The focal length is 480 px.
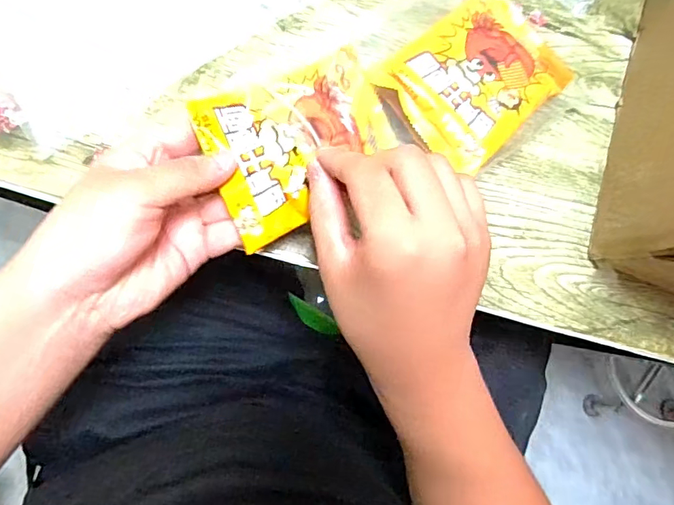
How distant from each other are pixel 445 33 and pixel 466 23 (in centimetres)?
2.0

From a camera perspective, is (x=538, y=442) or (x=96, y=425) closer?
(x=96, y=425)

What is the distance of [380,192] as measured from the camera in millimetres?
217

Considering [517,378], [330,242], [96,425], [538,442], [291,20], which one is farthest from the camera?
[538,442]

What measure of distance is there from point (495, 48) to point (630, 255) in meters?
0.164

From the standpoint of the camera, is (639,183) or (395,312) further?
(639,183)

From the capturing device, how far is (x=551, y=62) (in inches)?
13.12

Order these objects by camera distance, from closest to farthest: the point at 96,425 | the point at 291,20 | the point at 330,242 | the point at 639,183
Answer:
the point at 330,242 < the point at 639,183 < the point at 291,20 < the point at 96,425

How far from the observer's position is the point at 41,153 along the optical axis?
12.44 inches

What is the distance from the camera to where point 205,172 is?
0.845ft

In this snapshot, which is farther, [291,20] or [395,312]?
[291,20]

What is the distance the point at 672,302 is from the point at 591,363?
0.828 m

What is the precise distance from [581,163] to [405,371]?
221 mm

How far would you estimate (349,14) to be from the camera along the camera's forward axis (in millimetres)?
345

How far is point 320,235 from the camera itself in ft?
0.823

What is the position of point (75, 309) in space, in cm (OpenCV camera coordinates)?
(-12.9, 2.8, 24.3)

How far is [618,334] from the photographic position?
0.342 m

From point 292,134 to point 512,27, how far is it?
0.186 metres

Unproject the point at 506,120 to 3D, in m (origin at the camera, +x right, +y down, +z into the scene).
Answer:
(0.113, -0.088, 0.316)

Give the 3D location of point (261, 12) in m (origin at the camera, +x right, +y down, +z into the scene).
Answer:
(-0.053, -0.171, 0.336)

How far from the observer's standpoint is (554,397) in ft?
3.567

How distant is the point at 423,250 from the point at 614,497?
46.78 inches

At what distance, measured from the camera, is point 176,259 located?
0.278 meters
